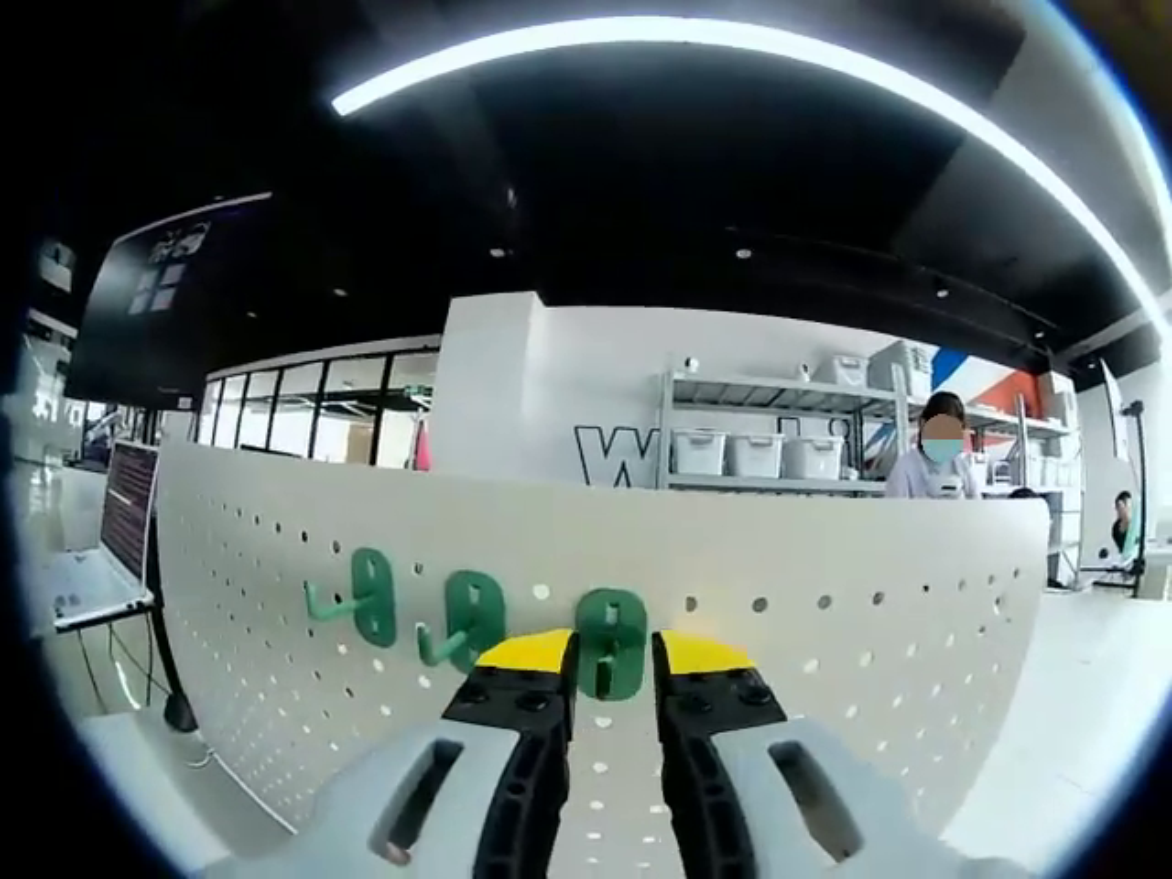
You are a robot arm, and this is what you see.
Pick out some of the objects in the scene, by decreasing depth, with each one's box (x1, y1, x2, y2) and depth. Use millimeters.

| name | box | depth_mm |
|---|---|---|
| grey metal shelf | [672, 372, 897, 421] | 2358 |
| white storage bin | [813, 355, 868, 388] | 2137 |
| white storage bin | [868, 341, 932, 401] | 2059 |
| white storage bin | [672, 429, 727, 476] | 2022 |
| white storage bin | [729, 434, 784, 478] | 2021 |
| grey metal shelf | [667, 474, 884, 496] | 2017 |
| white storage bin | [782, 438, 844, 480] | 1992 |

